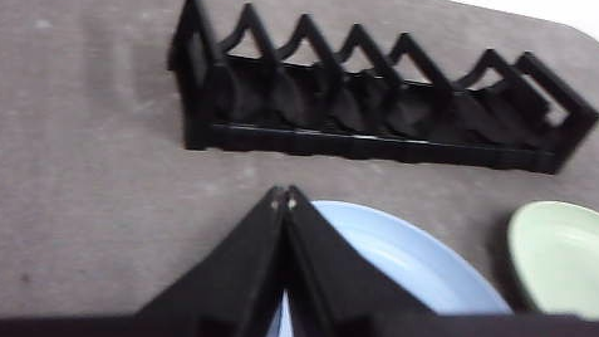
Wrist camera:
Input: What's the sideways correction so the jaws line up with the green plate at 594,272?
1: left 257 mm
2: right 257 mm
Output: 2
Input: Do you need to move left to be aligned with the blue plate at 398,267?
1: No
2: Yes
Output: 1
Input: If the gripper moves 430 mm in the direction it points, is it still short of the blue plate at 398,267, or not?
1: Yes
2: No
Output: 2
Input: How far off is the green plate at 594,272 from whoever took this picture?
1: 986 mm
2: 473 mm
Output: 2
Input: Please report the up or down distance, in the wrist camera image, between the gripper's pointing line and the green plate at 594,272.
1: down 235 mm
2: up 235 mm
Output: 1
Input: How far is the blue plate at 398,267 from the tool's pointing line, up or down, in the wrist camera image?
1: down 177 mm
2: up 177 mm
Output: 1
